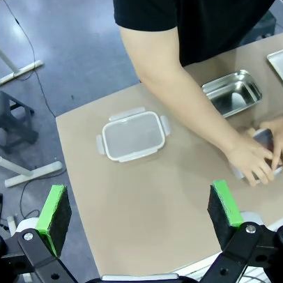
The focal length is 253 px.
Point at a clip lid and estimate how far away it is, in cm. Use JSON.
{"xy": [132, 136], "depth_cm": 79.6}
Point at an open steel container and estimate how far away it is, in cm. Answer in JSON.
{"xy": [231, 93], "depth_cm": 81.4}
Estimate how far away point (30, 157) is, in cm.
178.7
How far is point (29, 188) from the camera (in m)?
1.700
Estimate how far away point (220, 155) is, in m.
0.733
